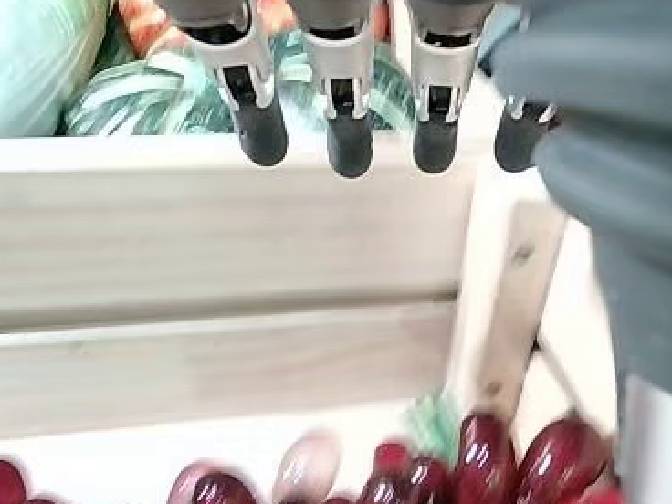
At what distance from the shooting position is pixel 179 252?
0.266m

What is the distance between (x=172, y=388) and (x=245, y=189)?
4.94 inches

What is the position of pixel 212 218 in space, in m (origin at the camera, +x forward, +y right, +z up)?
(0.257, -0.052, 0.014)

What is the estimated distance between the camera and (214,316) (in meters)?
0.290

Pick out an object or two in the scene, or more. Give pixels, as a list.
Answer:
- crate wall (136,258)

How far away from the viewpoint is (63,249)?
0.262m

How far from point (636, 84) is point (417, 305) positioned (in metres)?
0.253

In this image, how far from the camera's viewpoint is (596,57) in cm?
5.3

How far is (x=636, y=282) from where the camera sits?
0.200 ft

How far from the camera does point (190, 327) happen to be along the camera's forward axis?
0.951 ft

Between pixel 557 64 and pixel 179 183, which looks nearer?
pixel 557 64

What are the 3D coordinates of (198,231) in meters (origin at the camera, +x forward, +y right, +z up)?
(0.260, -0.059, 0.008)

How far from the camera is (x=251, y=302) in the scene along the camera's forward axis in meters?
0.287

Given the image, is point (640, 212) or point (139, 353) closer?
point (640, 212)

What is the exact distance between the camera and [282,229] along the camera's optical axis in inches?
10.36

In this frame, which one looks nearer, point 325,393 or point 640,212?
point 640,212

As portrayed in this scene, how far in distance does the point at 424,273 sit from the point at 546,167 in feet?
0.730

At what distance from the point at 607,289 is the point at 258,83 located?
0.108 m
